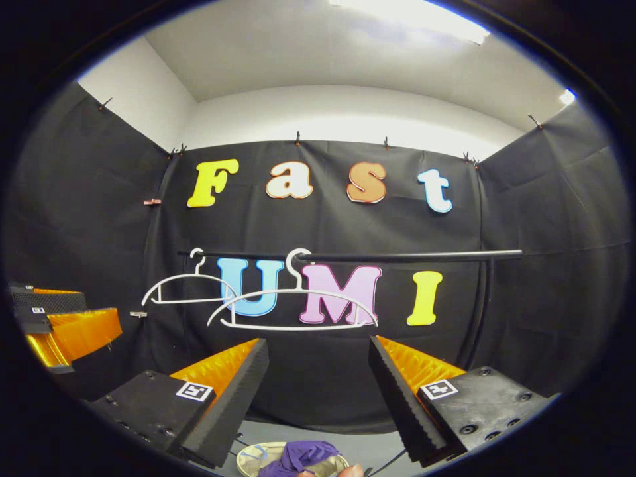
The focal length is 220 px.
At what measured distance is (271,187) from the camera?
101.0 cm

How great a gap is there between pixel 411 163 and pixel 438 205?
301mm

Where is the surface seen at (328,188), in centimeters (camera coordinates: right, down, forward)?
(5.4, -27.6, 100.8)

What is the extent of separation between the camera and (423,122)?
1.34 meters

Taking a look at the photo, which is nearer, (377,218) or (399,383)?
(399,383)

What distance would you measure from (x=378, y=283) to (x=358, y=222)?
0.33 meters

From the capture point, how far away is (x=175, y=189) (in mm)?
979

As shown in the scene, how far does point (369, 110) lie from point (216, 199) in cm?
136.0

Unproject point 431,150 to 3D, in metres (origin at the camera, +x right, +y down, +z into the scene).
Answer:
(0.703, -0.621, 1.079)

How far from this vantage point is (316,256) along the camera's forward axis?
40.6 centimetres

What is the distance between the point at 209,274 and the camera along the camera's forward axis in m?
0.92

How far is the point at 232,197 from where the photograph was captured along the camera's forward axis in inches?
38.91

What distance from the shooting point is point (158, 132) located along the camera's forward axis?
1130 millimetres

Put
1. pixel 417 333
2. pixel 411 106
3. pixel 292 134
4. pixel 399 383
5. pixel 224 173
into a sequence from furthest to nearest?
pixel 411 106 → pixel 292 134 → pixel 224 173 → pixel 417 333 → pixel 399 383

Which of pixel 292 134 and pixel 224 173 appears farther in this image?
pixel 292 134

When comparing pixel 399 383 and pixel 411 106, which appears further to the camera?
pixel 411 106

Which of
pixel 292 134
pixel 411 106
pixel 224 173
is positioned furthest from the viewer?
pixel 411 106

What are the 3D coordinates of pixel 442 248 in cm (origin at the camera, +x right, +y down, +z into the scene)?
(63.1, 5.5, 94.3)

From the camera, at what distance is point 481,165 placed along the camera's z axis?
1.00m

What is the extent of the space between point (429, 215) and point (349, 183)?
0.45 m

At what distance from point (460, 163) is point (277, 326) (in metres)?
1.49

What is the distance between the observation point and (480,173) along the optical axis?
1.02 metres

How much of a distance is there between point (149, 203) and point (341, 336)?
1.26 meters
